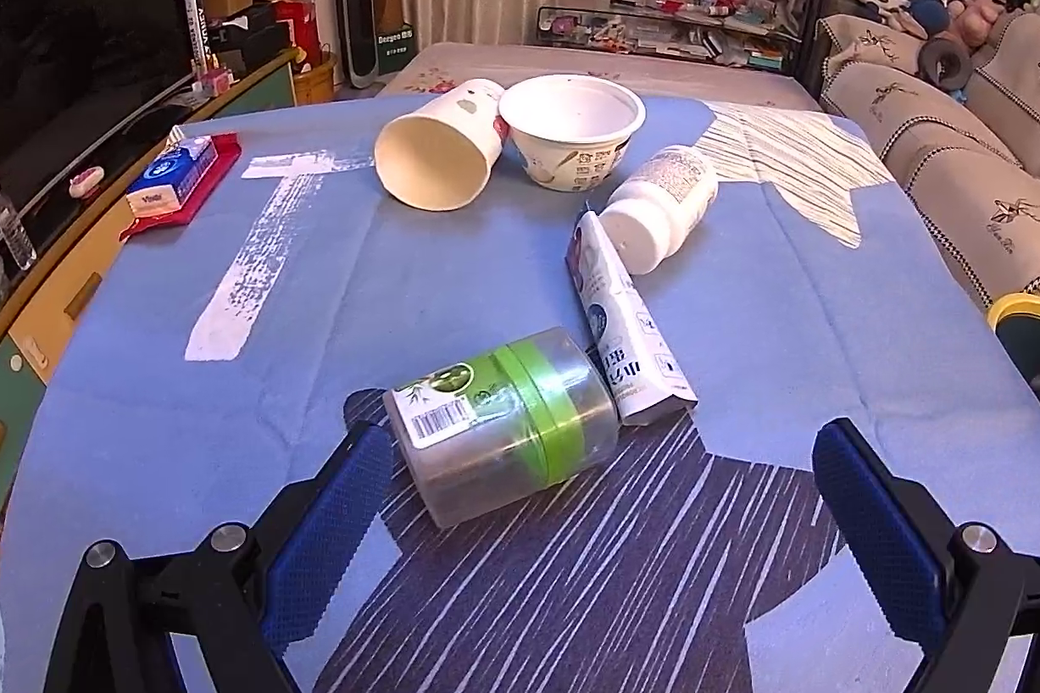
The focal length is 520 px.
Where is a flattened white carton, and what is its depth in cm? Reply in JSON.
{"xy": [627, 338], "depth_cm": 22.3}
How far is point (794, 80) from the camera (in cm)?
222.5
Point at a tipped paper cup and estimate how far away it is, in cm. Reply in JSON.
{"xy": [441, 152], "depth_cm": 29.8}
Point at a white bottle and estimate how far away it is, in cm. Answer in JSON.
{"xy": [661, 202], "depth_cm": 26.8}
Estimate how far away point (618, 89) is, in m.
0.34
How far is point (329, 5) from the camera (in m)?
1.93
